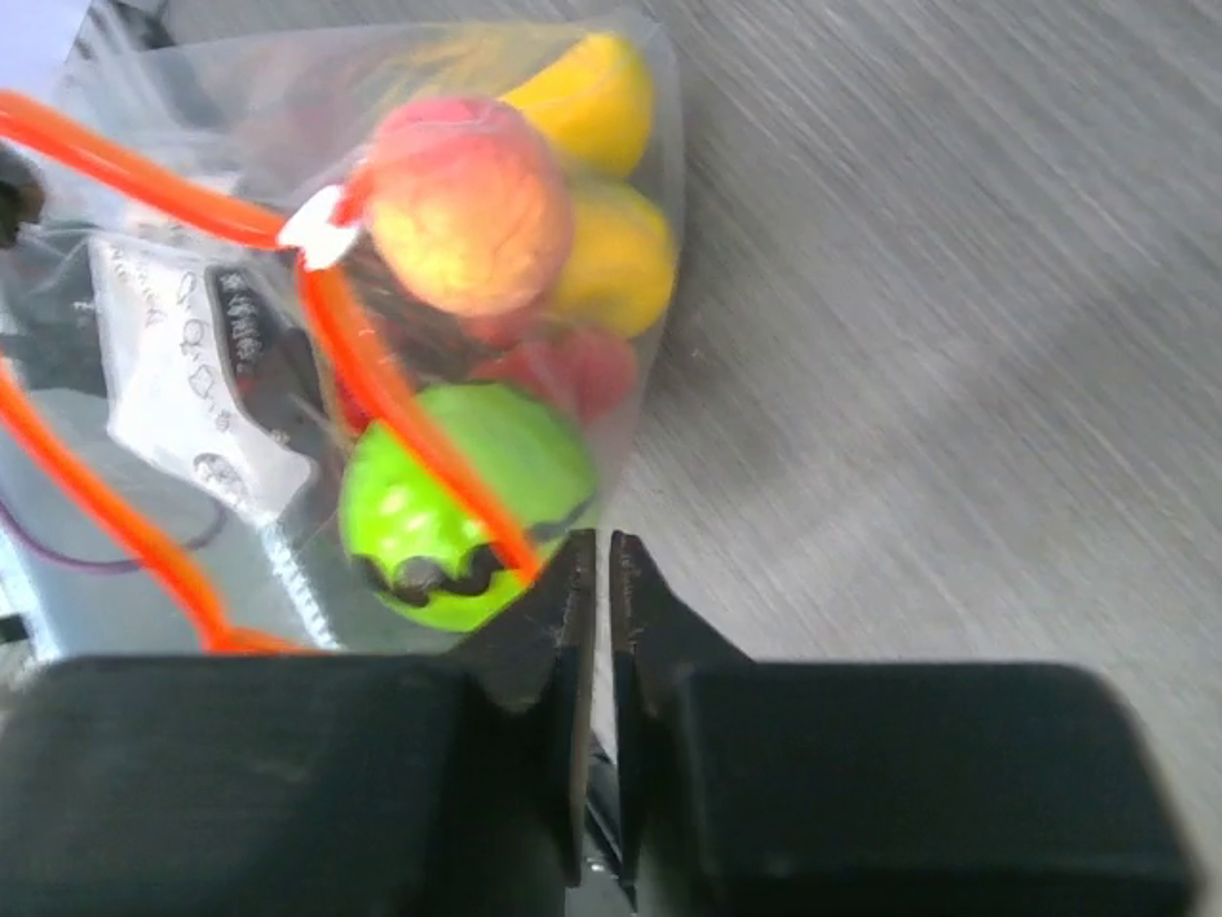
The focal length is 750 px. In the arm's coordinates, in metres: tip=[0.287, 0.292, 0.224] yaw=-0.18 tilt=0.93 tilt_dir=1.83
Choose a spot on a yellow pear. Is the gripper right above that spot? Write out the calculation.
Yellow pear: pixel (587, 100)
Where the gripper would land: (841, 477)
Gap right in the picture ~ -0.084 m
Gap up in the picture ~ 0.150 m
Picture right, in the arm's axes = (cos(yaw), sin(yaw)) = (cos(-0.18), sin(-0.18)) = (0.984, -0.179)
Picture up, in the arm's axes = (-sin(yaw), cos(yaw)) = (0.179, 0.984)
Move = gap right * picture right + gap up * picture up = -0.084 * (0.984, -0.179) + 0.150 * (0.179, 0.984) = (-0.056, 0.163) m
Goal = tip + move = (0.287, 0.292) + (-0.056, 0.163) = (0.231, 0.455) m
Length of the move = sqrt((-0.056)**2 + 0.163**2) = 0.172 m
Lined up (within 0.02 m)? 0.172 >= 0.02, so no
